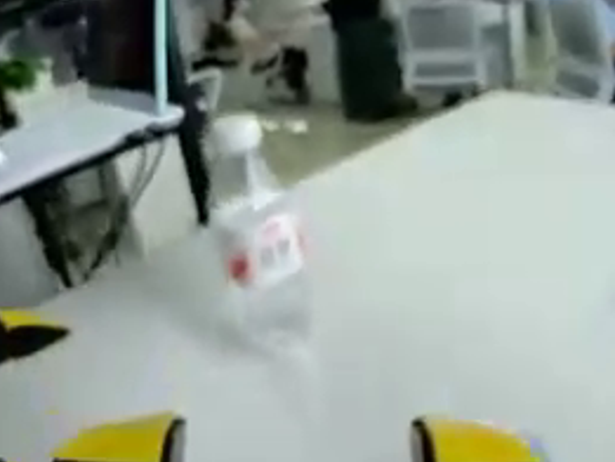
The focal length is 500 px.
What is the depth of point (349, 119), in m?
3.84
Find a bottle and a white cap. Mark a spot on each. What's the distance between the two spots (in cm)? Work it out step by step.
Bottle: at (258, 227), depth ≈ 33.0 cm
White cap: at (236, 133), depth ≈ 31.9 cm
Gap in the image plane ≈ 6.3 cm
Depth gap = 33.0 - 31.9 = 1.1 cm
Distance = sqrt(gap in the image plane^2 + depth gap^2) = sqrt(6.3^2 + 1.1^2) = 6.4 cm
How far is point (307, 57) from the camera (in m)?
4.32
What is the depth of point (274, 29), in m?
4.44
